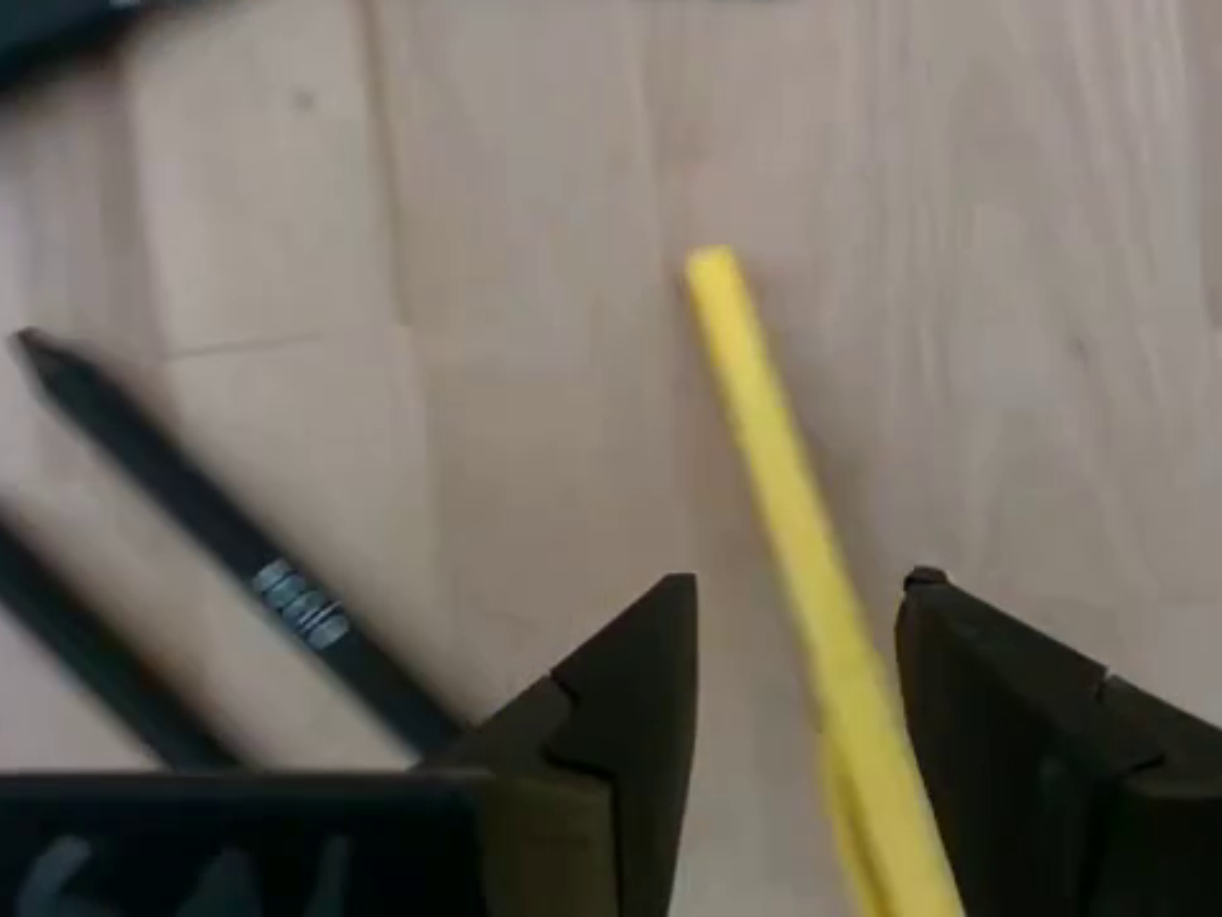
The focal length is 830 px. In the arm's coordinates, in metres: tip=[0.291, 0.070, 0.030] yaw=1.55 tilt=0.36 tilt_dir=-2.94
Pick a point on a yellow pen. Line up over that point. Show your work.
Yellow pen: at (782, 548)
Where the gripper would land: (790, 573)
Offset right in the picture ≈ -0.001 m
Offset up in the picture ≈ 0.004 m
Picture right, in the arm's axes = (cos(yaw), sin(yaw)) = (cos(1.55), sin(1.55)) = (0.021, 1.000)
Picture up, in the arm's axes = (-sin(yaw), cos(yaw)) = (-1.000, 0.021)
Move = offset right * picture right + offset up * picture up = -0.001 * (0.021, 1.000) + 0.004 * (-1.000, 0.021) = (-0.004, -0.001) m
Target = tip + move = (0.291, 0.070) + (-0.004, -0.001) = (0.287, 0.069) m
Distance to move = sqrt((-0.004)^2 + (-0.001)^2) = 0.004 m
Lined up before the move (within 0.02 m)? 0.004 < 0.02, so yes
